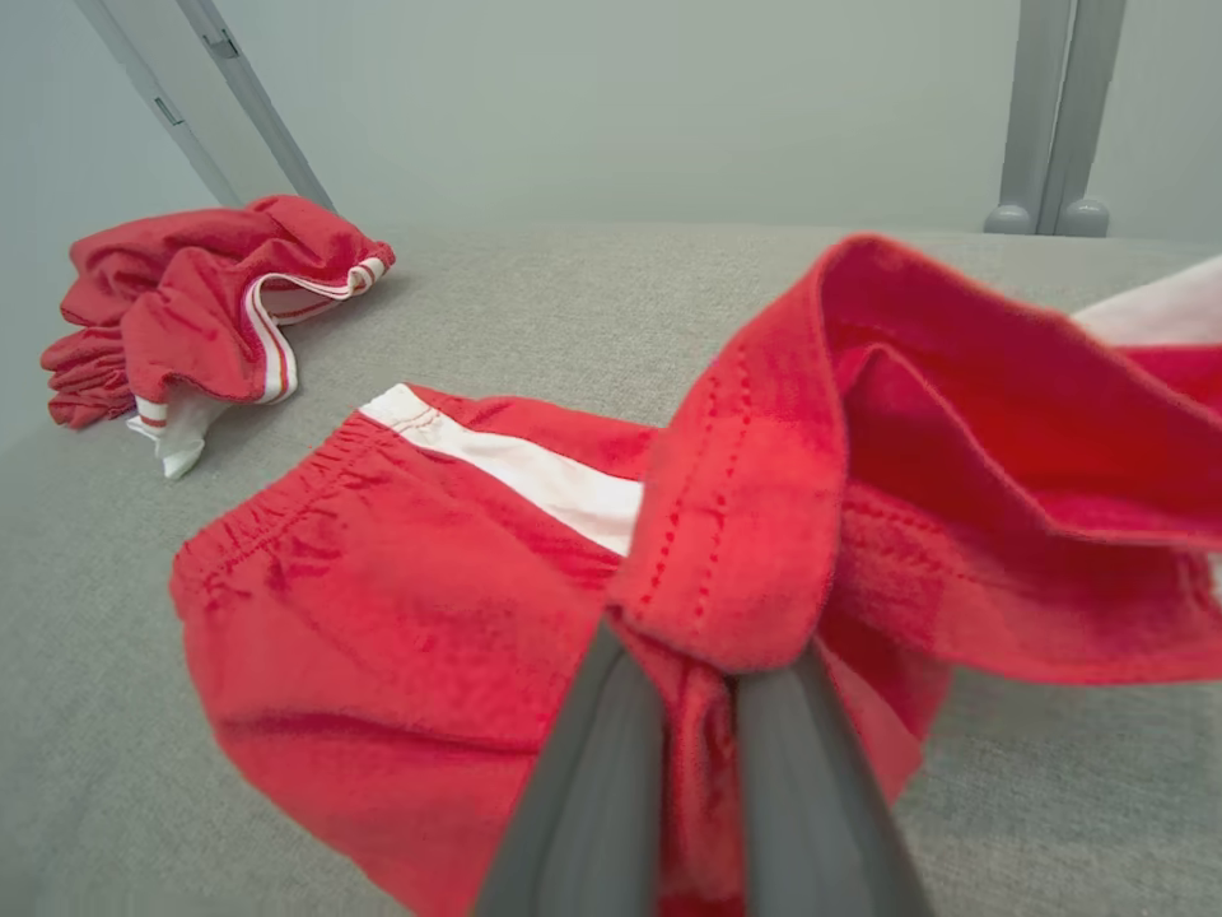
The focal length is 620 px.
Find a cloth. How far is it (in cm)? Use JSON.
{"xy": [200, 278], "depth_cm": 31.2}
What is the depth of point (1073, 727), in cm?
13.9
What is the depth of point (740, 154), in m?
0.59
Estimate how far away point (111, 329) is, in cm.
33.0
